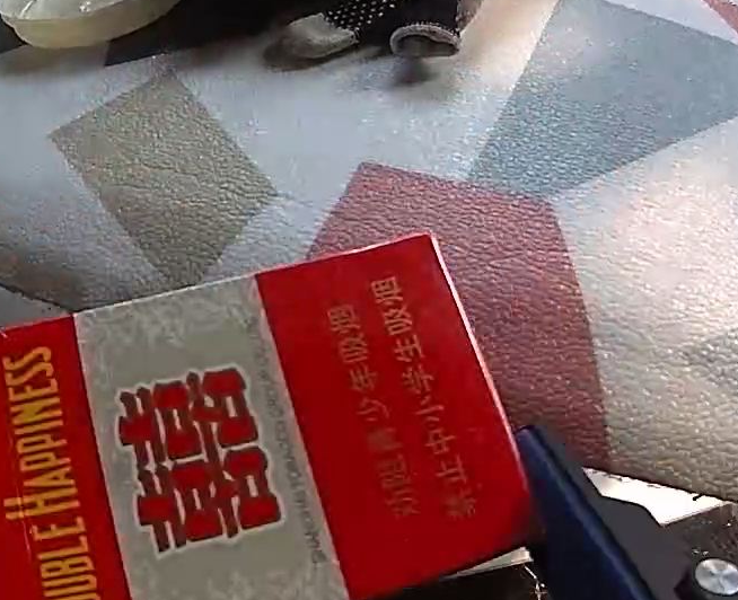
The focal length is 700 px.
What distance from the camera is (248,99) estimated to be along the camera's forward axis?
0.217m

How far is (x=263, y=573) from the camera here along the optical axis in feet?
0.301

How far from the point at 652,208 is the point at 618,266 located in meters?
0.026

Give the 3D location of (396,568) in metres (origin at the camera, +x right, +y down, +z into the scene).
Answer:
(0.005, 0.039, 0.095)

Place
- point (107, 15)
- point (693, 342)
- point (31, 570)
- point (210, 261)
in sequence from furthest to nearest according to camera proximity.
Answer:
point (107, 15) > point (210, 261) > point (693, 342) > point (31, 570)

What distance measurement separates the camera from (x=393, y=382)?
105mm

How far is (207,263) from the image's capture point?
177mm

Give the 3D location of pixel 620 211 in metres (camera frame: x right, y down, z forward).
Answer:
(0.070, -0.023, 0.182)

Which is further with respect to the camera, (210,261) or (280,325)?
(210,261)

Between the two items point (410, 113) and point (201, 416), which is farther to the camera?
point (410, 113)

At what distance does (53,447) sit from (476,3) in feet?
0.666

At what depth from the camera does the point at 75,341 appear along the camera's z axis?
0.099 m

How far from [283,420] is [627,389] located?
0.090 metres

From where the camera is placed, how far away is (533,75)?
0.731 ft

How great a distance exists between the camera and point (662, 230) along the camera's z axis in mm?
178

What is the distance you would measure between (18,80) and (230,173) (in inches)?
4.38

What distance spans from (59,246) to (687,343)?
17.0 centimetres

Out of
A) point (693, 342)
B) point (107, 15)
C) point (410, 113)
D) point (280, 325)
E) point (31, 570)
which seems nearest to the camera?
point (31, 570)

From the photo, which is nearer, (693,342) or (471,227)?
(693,342)

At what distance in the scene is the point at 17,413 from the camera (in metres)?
0.093

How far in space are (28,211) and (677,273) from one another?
0.184 meters

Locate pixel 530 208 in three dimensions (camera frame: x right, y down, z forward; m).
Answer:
(0.044, -0.024, 0.183)

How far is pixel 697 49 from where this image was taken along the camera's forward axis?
0.235 metres
